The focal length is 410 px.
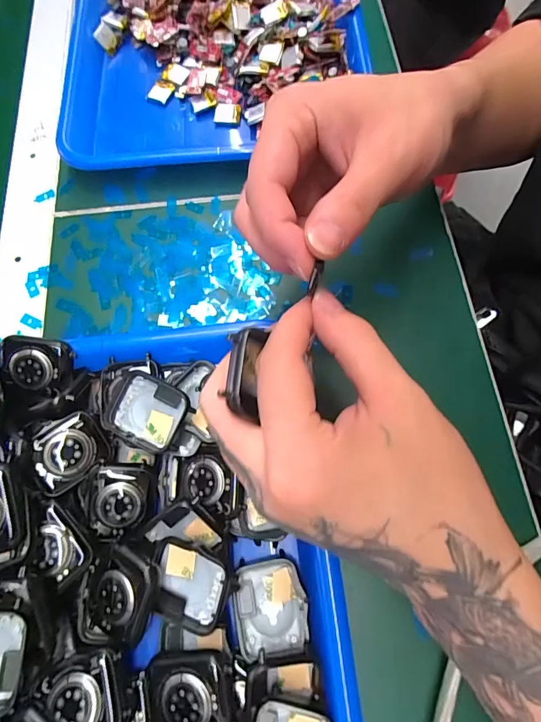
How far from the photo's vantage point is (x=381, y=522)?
0.14 metres

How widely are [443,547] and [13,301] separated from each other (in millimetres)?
302

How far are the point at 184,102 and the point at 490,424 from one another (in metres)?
0.34

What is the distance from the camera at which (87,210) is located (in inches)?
12.16

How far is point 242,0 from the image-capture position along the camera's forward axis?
1.046ft

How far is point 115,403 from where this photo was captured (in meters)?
0.24

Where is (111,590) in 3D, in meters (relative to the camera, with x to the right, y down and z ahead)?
(-0.082, 0.116, 0.220)

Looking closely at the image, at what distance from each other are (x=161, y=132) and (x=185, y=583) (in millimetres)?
328

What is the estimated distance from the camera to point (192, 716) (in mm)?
209

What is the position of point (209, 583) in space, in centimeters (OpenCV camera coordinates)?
(-3.2, 11.5, 22.6)

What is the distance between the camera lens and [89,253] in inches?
11.71

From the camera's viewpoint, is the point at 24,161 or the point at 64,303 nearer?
the point at 64,303

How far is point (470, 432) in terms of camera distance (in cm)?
27.5

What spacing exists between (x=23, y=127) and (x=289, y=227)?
12.38 inches

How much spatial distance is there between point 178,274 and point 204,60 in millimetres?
205

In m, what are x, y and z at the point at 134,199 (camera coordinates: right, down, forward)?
(-0.109, -0.130, 0.313)

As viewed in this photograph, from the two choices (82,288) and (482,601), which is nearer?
(482,601)

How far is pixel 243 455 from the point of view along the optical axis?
0.16m

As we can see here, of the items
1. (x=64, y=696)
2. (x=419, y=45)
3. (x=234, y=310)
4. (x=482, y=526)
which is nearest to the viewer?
(x=482, y=526)

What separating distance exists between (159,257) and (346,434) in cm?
21.4

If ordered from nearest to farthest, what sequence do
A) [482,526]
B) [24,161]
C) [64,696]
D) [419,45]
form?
[482,526], [64,696], [24,161], [419,45]

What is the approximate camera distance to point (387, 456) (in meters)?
0.14

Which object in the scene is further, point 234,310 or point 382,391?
point 234,310
